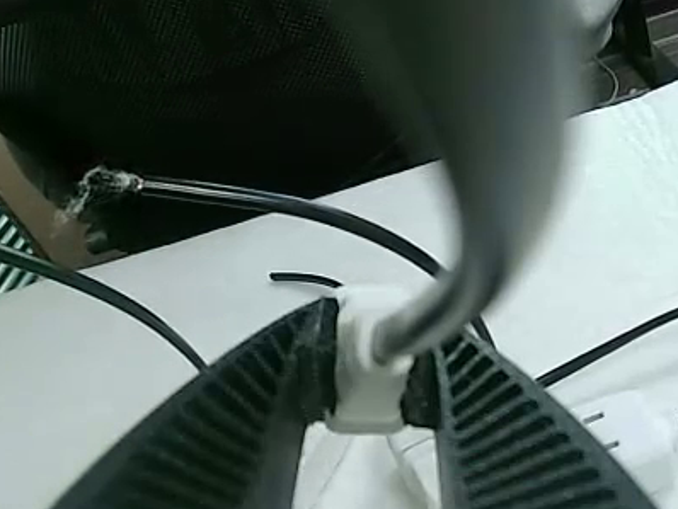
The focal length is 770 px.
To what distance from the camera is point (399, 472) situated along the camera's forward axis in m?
0.289

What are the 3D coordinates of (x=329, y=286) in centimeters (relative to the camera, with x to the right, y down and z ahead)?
(-0.5, 1.6, 39.8)

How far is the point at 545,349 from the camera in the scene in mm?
308

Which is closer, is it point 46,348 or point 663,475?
point 663,475

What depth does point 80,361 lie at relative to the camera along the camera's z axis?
0.438 meters

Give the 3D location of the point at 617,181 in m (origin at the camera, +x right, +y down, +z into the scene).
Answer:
(0.135, -0.035, 0.368)

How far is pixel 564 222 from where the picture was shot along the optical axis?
362 mm

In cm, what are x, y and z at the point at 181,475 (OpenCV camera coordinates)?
(-1.8, 2.5, 9.2)

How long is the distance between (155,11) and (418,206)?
0.223m

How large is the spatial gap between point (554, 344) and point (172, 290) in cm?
23.3

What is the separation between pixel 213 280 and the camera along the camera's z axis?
1.457ft

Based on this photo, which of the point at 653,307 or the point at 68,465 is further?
the point at 68,465

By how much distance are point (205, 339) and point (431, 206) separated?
137 mm

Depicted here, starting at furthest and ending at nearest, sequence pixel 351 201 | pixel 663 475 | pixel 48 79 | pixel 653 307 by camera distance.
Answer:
pixel 48 79 > pixel 351 201 > pixel 653 307 > pixel 663 475

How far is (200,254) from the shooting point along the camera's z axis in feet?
1.545

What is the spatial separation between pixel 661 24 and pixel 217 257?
5.454 feet

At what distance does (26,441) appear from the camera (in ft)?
1.325

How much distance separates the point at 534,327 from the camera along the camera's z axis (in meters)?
0.319

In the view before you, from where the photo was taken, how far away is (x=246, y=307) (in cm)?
41.3

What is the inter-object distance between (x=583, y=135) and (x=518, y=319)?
134 millimetres

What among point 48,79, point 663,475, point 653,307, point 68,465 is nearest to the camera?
point 663,475

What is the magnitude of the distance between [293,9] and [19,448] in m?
0.309

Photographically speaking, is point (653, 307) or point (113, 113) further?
point (113, 113)
